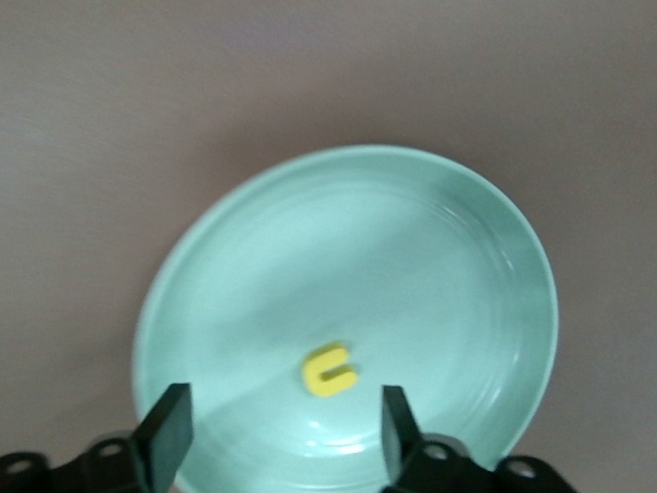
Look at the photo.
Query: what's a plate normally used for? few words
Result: Serving or holding food
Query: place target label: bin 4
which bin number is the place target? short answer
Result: Bin 4
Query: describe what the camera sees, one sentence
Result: A small yellow U-shaped piece sits on a round mint-green plate on a plain brownish-grey surface, with two dark gripper fingers at the bottom of the view.
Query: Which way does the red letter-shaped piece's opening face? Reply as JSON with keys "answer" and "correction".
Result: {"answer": "right", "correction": "the piece is yellow, not red"}
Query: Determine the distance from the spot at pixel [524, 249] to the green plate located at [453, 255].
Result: 32 mm
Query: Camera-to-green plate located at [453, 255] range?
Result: 221 mm
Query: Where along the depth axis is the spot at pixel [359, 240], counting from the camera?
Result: 209 mm
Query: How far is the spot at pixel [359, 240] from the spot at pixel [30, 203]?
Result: 142 mm
